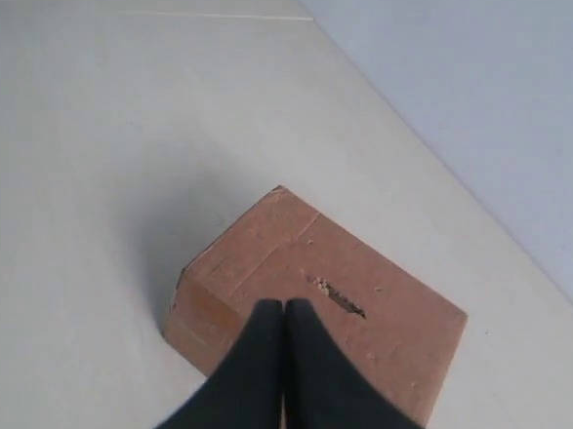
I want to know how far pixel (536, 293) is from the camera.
Roughly 59.4 centimetres from the viewpoint.
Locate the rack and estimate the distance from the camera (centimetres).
I can't spot any rack.
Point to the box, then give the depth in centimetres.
(264, 243), 38.5 centimetres
